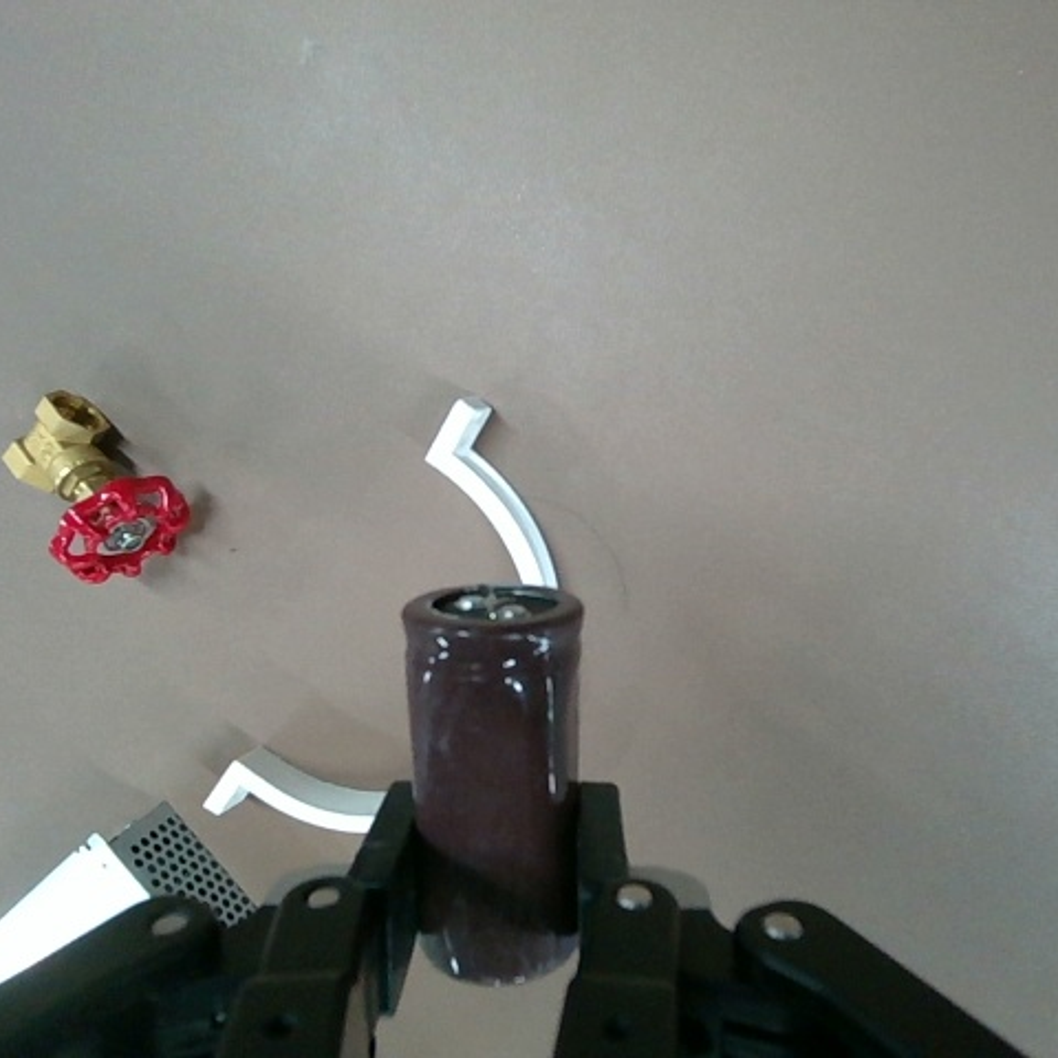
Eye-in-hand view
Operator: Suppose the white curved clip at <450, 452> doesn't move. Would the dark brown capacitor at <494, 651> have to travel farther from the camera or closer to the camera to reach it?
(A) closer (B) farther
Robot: B
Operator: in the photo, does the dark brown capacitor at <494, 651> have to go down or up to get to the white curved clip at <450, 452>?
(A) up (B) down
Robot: A
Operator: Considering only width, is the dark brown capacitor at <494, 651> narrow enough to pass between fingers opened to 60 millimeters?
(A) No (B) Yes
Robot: B
